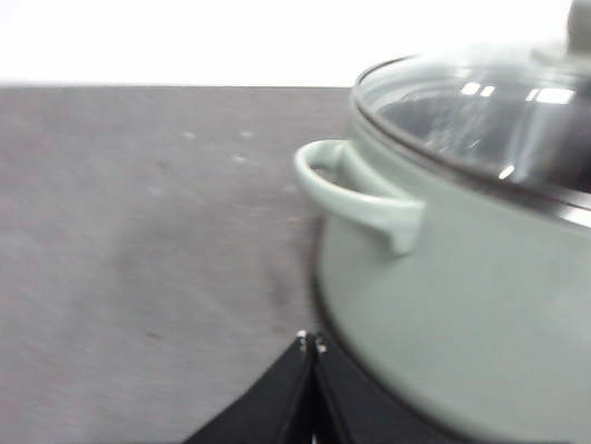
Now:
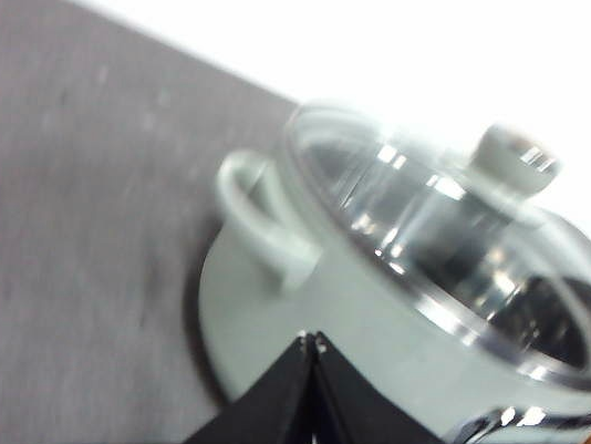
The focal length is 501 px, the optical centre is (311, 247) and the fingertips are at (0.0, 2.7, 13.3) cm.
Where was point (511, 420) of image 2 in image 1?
out of view
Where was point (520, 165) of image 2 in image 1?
out of view
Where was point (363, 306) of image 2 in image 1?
[495, 237]
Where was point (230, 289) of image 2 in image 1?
[348, 269]
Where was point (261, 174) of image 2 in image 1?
[342, 151]
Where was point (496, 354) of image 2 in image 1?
out of view
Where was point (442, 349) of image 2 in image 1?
out of view
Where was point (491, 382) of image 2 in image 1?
out of view
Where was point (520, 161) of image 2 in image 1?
out of view
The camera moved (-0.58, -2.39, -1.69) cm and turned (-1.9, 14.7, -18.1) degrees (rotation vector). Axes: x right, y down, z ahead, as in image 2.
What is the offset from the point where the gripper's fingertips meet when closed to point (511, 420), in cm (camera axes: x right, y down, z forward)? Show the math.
Match in image 1: out of view, so can't triangulate
Depth by eye ≈ 21.7 cm
Right of the camera = (x − centre x) × depth / focal length = (511 − 311) × 21.7 / 501 = 8.7 cm
Down from the camera = (y − centre y) × depth / focal length = (420 − 247) × 21.7 / 501 = 7.5 cm
Offset = (right, down, depth) − fingertips = (8.7, 7.5, 21.7) − (0.0, 2.7, 13.3) = (8.7, 4.8, 8.4) cm
Would closing now pinch that exact spot? no
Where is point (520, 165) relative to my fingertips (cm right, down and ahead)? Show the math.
Match in image 1: out of view, so can't triangulate
Depth by eye ≈ 26.4 cm
Right of the camera = (x − centre x) × depth / focal length = (520 − 311) × 26.4 / 501 = 11.0 cm
Down from the camera = (y − centre y) × depth / focal length = (165 − 247) × 26.4 / 501 = -4.3 cm
Offset = (right, down, depth) − fingertips = (11.0, -4.3, 26.4) − (0.0, 2.7, 13.3) = (11.0, -7.0, 13.1) cm
Would closing now pinch that exact spot? no
